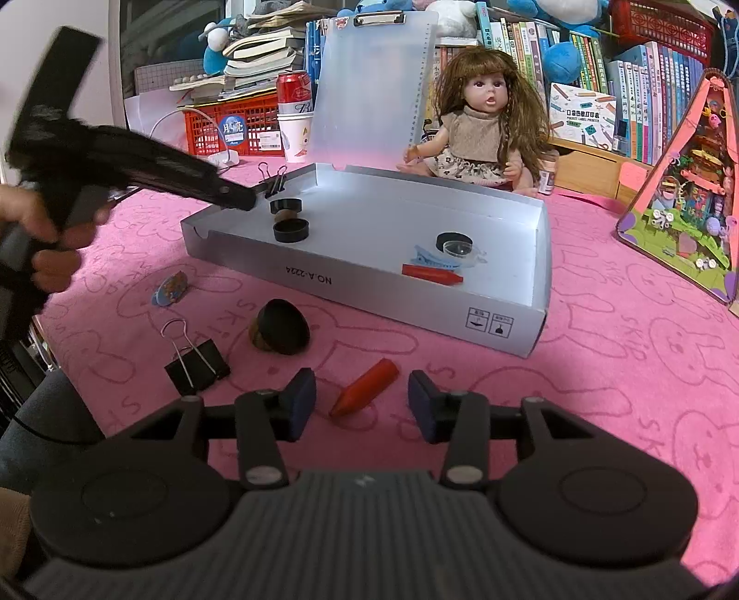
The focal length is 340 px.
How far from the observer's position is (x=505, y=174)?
1.482 feet

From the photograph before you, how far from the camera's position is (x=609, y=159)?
431 millimetres

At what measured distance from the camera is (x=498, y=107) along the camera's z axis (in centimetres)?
42.3

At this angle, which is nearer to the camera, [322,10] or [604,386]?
[604,386]

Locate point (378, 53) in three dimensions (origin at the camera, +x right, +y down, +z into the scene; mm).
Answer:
(23, -430, 508)

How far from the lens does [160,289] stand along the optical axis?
0.24 meters

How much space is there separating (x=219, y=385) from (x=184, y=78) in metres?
0.85

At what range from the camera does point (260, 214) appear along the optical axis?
36.4cm

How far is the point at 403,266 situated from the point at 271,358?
0.403ft

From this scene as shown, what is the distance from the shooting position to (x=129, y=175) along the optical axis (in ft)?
0.48

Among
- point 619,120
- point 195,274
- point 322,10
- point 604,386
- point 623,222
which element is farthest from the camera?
point 322,10

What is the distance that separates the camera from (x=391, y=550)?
0.04 m

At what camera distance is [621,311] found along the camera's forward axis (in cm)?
22.7

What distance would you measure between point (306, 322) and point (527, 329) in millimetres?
131

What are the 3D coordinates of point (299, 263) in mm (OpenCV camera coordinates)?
(-45, -21, 232)

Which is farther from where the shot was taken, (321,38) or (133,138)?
(321,38)

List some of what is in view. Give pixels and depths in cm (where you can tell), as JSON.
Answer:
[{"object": "doll", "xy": [481, 125], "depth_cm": 45.1}, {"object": "blue hair clip", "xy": [432, 256], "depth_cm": 26.8}, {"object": "loose binder clip", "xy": [196, 360], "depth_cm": 17.3}, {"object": "shallow grey box", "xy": [370, 296], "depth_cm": 21.9}, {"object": "clear clipboard", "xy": [370, 88]}, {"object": "worktop", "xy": [601, 351], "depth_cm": 19.1}]

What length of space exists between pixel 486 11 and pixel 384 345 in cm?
62.2
